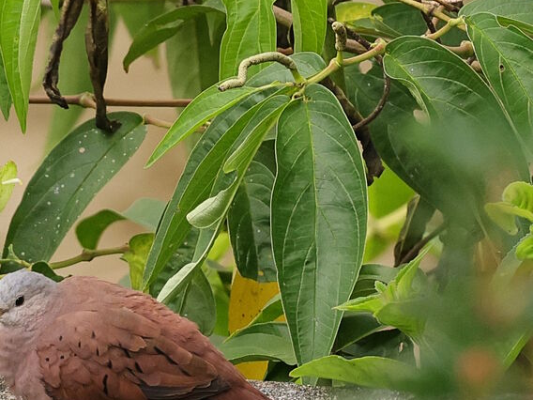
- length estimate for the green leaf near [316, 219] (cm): 11.8
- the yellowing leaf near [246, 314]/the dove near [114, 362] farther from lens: yellowing leaf
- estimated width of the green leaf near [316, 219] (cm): 4.1
